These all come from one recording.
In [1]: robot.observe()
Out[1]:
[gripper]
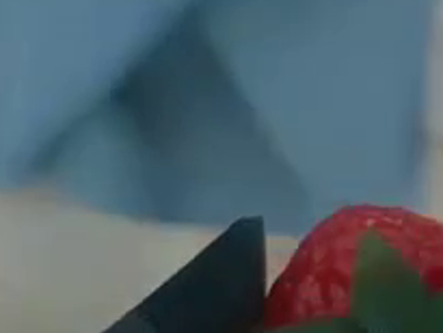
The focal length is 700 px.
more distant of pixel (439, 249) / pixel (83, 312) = pixel (83, 312)
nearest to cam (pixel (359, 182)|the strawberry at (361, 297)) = strawberry at (361, 297)
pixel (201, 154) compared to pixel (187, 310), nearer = pixel (187, 310)
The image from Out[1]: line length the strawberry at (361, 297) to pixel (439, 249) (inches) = 0.6
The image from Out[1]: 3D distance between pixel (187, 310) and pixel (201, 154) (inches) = 5.5
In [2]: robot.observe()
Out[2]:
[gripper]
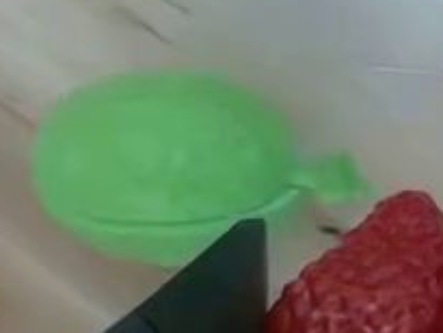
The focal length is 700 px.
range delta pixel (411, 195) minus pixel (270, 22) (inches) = -3.6
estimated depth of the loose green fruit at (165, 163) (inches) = 6.3
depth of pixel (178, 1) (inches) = 8.0
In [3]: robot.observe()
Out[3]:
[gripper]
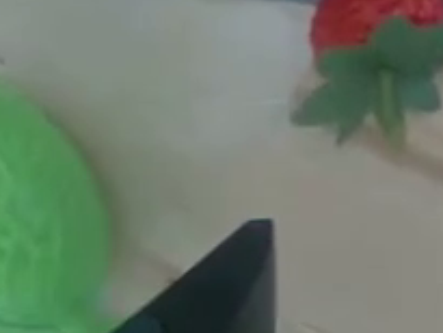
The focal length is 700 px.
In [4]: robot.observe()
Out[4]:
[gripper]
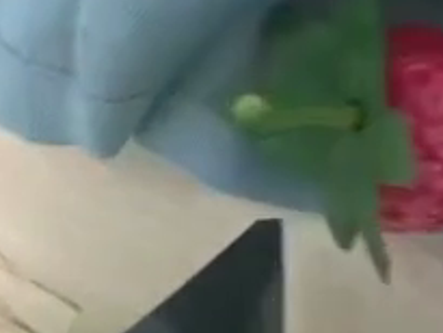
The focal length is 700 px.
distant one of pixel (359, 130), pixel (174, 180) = pixel (174, 180)
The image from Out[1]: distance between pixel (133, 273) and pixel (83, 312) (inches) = 0.8
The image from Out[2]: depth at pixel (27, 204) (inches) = 8.6
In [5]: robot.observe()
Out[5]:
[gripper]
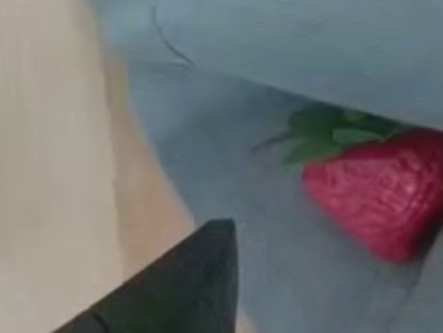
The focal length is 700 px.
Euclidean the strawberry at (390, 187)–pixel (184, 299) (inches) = 2.2
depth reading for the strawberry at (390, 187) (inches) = 4.8
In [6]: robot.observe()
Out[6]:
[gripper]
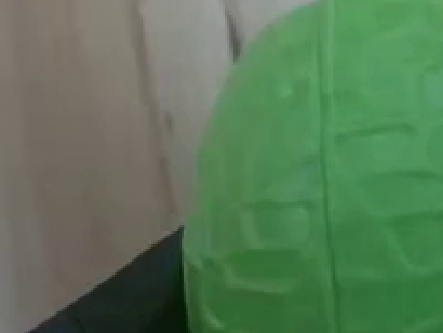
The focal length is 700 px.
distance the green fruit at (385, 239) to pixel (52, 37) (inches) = 3.2
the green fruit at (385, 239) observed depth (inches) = 2.6
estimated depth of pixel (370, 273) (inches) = 2.6
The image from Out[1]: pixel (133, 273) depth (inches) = 8.8
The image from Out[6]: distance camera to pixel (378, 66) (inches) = 2.8
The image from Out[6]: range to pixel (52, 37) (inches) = 5.0
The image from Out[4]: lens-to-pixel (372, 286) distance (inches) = 4.9
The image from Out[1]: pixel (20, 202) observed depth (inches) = 9.2
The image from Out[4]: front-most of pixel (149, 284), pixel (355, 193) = pixel (355, 193)
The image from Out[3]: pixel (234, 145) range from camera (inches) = 7.0
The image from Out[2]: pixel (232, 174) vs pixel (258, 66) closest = pixel (232, 174)
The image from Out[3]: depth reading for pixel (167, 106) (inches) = 7.1
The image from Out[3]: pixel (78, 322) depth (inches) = 6.3
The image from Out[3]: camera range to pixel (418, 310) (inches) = 6.8
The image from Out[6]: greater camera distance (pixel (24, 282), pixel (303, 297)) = pixel (24, 282)
